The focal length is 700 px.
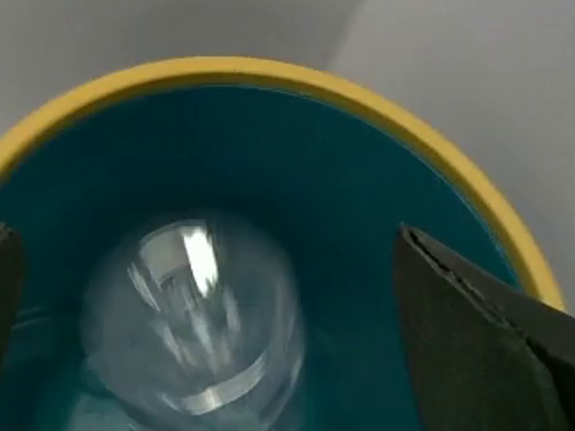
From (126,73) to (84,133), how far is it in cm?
3.2

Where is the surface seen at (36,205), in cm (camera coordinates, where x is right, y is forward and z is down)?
(-10.9, 29.3, -0.4)

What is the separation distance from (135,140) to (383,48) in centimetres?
18.5

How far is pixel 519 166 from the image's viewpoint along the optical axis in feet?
1.142

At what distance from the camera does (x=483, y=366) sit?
10.0 centimetres

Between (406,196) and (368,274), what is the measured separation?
0.199 ft

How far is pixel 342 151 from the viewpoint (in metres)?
0.348

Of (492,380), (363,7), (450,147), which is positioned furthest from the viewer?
(363,7)

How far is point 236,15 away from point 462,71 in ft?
0.451

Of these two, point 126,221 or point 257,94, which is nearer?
point 257,94

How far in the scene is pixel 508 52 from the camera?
0.337m

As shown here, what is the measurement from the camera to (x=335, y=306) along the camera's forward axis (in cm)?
41.9

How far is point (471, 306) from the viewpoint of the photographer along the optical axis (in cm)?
10.4

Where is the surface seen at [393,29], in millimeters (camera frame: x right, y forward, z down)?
(64, 416, -112)

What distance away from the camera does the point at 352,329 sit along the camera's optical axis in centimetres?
41.4

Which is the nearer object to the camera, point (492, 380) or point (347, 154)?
point (492, 380)

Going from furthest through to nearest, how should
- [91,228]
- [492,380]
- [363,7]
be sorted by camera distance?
[363,7] > [91,228] > [492,380]

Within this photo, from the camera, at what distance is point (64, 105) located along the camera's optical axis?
0.281m

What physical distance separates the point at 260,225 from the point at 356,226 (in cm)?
5.9

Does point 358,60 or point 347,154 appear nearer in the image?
point 347,154

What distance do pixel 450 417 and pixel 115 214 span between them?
26.6 centimetres

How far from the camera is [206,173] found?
365 mm

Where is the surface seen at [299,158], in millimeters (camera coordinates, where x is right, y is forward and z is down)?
(6, 360, -30)
